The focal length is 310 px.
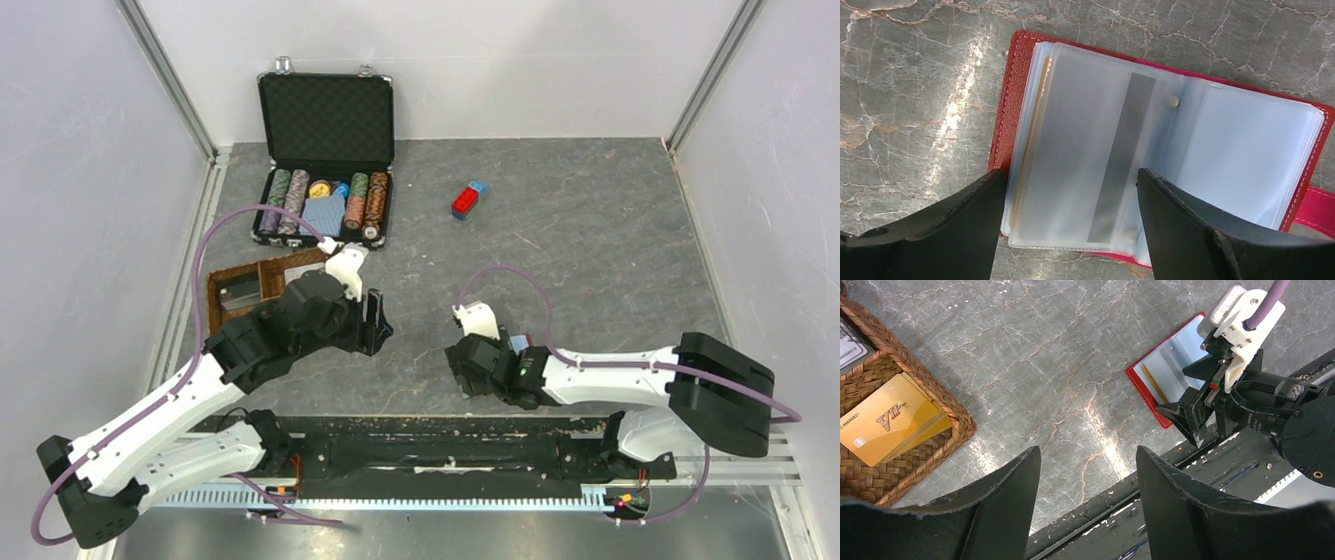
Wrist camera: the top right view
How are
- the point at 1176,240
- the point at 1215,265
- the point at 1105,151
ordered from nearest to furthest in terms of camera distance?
the point at 1215,265 < the point at 1176,240 < the point at 1105,151

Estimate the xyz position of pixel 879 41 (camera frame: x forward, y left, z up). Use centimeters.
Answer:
(13.8, 9.8, 4.6)

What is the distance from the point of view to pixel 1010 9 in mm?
139

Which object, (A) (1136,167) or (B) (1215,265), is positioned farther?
(A) (1136,167)

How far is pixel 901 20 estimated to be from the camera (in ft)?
0.45

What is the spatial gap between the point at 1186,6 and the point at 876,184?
17.7 cm

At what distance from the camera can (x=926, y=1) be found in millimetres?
136

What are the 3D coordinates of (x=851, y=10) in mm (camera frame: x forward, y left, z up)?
(135, 109, 60)

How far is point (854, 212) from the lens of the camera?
0.15 metres

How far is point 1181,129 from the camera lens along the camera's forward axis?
0.463ft

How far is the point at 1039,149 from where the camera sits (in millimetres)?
131

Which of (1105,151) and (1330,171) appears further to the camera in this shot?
(1330,171)

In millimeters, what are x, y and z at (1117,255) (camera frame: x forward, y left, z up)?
(165, -16, -62)

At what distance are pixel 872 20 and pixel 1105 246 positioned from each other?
6.05 inches

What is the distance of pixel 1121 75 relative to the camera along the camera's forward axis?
13.1cm

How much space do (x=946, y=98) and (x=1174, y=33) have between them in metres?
0.11

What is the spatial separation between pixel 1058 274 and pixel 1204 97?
119 mm

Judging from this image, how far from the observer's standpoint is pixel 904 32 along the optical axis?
138mm

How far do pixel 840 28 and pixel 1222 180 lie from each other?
19.1 cm

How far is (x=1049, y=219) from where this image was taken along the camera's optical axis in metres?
0.14

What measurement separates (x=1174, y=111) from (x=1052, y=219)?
0.07 m

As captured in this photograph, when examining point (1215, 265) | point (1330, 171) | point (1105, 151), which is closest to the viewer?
point (1215, 265)

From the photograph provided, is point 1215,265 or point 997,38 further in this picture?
point 997,38
